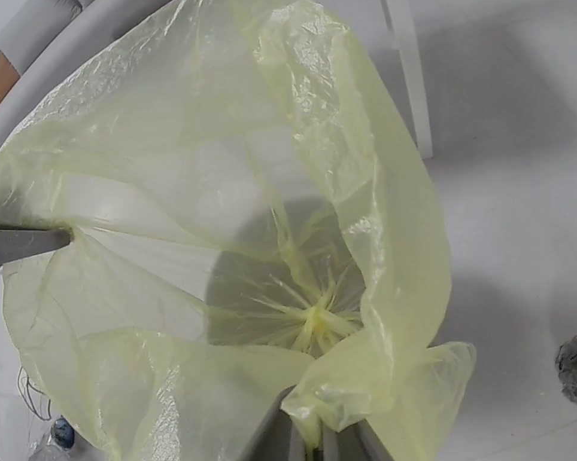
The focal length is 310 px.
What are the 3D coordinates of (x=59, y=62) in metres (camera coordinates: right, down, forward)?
(-1.251, -0.898, 1.338)

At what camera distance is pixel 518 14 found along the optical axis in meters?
0.577

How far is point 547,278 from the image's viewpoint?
14.42 inches

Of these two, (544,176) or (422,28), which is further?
(422,28)

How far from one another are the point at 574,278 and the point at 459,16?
0.725m

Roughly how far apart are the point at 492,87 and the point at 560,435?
0.637 m

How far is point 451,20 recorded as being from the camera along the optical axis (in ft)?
2.178

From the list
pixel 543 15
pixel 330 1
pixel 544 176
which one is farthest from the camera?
pixel 330 1

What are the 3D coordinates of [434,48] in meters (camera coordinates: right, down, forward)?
(0.355, -0.452, 0.648)

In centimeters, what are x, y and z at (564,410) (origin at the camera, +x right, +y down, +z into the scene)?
(36.9, 24.7, 28.8)

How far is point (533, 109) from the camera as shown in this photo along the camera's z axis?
0.473 meters

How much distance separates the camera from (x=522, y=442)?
29.9 cm

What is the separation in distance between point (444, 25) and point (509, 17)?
0.179 meters

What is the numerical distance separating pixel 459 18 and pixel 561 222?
0.623 metres

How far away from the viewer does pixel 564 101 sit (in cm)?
44.5

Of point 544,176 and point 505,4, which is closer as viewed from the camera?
point 544,176

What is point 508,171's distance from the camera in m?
0.456

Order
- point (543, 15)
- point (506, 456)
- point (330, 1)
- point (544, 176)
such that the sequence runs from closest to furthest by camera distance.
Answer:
point (506, 456) → point (544, 176) → point (543, 15) → point (330, 1)

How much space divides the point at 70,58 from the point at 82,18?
0.233 m

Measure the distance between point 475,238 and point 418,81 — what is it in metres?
0.259

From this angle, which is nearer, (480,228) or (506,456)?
(506,456)

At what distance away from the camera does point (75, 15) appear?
150.8 centimetres

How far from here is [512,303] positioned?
38.0cm
